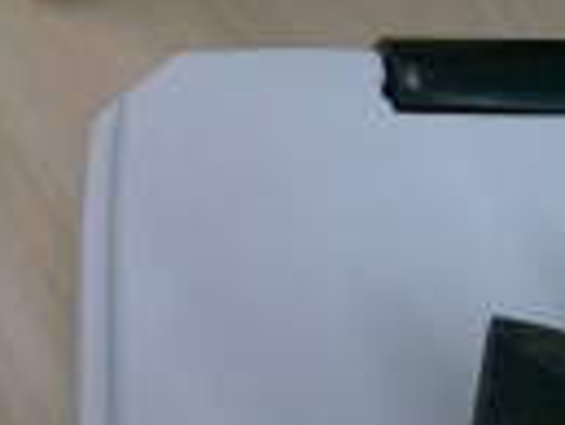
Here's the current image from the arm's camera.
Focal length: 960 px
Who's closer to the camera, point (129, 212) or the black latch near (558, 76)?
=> point (129, 212)
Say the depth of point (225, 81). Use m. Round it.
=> approx. 0.19 metres
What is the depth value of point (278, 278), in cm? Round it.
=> approx. 16 centimetres
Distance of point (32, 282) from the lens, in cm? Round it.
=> approx. 18 centimetres
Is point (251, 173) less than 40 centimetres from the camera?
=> yep
